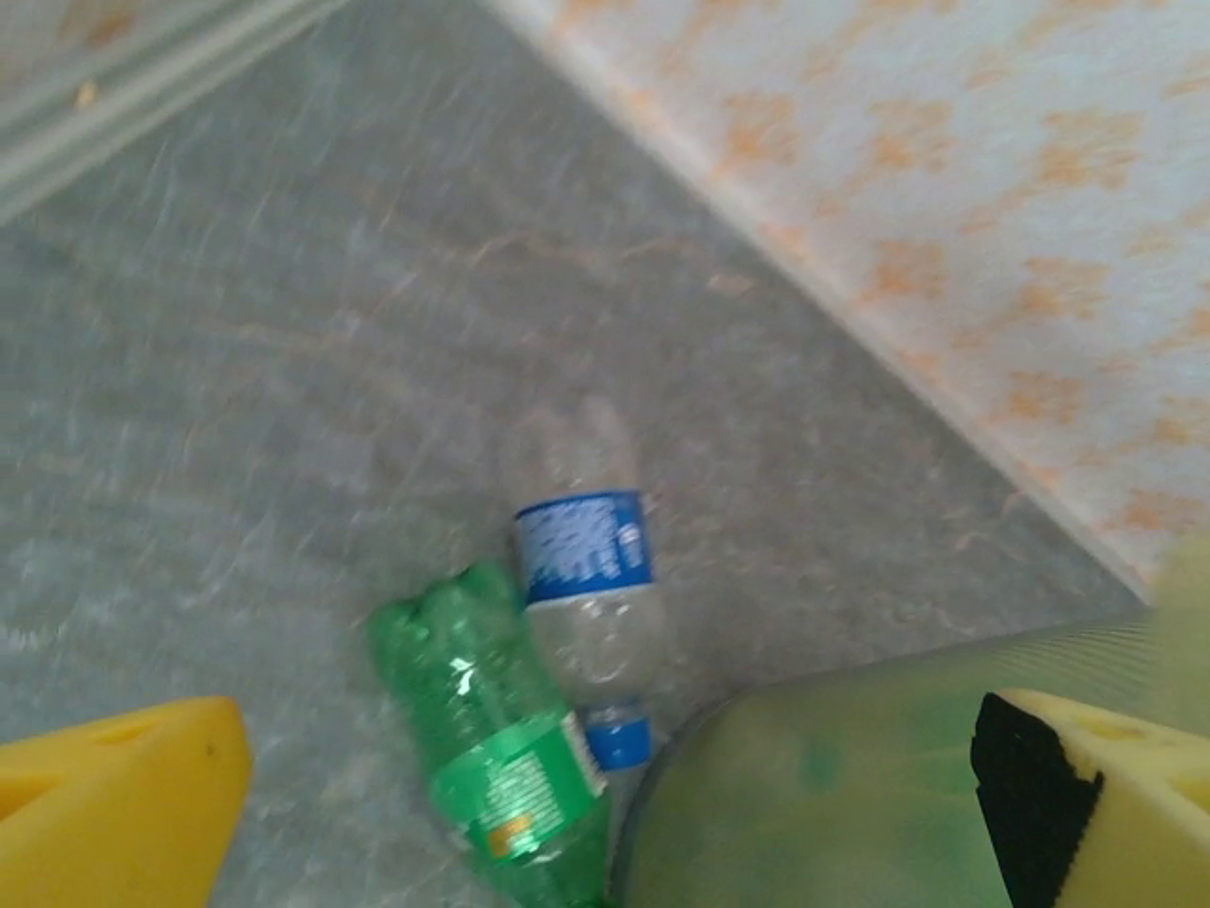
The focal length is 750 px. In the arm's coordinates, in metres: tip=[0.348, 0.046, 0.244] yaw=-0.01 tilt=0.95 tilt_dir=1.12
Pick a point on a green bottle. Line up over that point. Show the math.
Green bottle: pixel (515, 780)
Where the gripper would land: (299, 742)
Offset right in the image ≈ 0.063 m
Offset up in the image ≈ -0.012 m
Image right, in the arm's axes = (cos(yaw), sin(yaw)) = (cos(-0.01), sin(-0.01)) = (1.000, -0.010)
Image up, in the arm's axes = (-sin(yaw), cos(yaw)) = (0.010, 1.000)
Move = offset right · image right + offset up · image up = 0.063 · (1.000, -0.010) + (-0.012) · (0.010, 1.000) = (0.063, -0.013) m
Target = tip + move = (0.348, 0.046) + (0.063, -0.013) = (0.411, 0.033) m
Length of the move = √(0.063² + (-0.013)²) = 0.064 m
Lined up before the move (within 0.02 m)? 0.064 ≥ 0.02, so no
